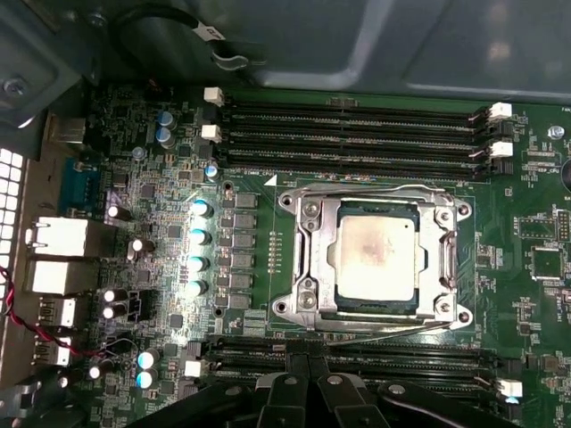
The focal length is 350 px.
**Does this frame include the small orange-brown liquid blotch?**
No

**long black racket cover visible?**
No

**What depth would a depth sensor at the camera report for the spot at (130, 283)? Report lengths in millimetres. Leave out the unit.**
183

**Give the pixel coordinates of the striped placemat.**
No striped placemat visible

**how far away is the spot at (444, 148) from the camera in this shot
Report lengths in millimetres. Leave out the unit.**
190

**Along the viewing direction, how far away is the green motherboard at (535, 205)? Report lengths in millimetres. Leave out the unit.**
189

